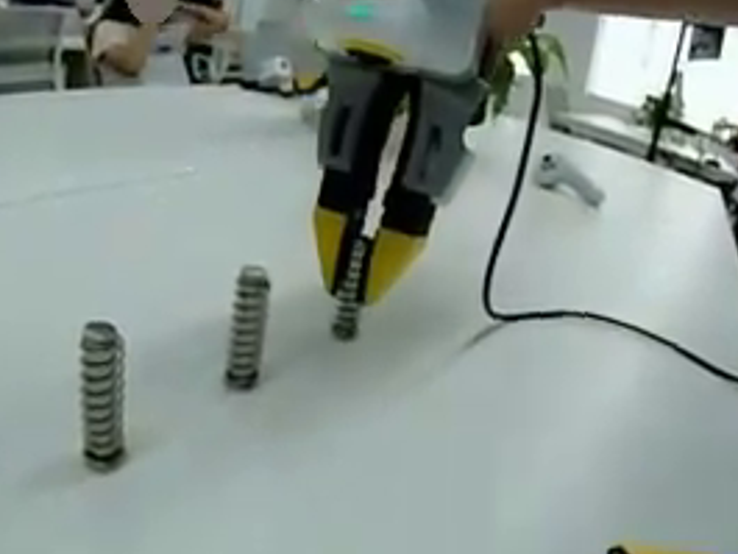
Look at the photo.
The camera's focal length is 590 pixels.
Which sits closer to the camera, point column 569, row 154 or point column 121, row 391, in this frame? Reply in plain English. Point column 121, row 391 is closer to the camera.
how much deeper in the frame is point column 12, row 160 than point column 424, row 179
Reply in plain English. Approximately 23.5 centimeters.
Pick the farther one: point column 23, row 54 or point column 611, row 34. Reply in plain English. That's point column 611, row 34.
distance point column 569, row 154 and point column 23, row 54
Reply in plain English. They're about 263.2 centimeters apart.
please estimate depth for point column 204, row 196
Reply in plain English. Somewhere near 51.8 centimeters.
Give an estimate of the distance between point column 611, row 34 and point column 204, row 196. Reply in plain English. Approximately 519.0 centimeters.
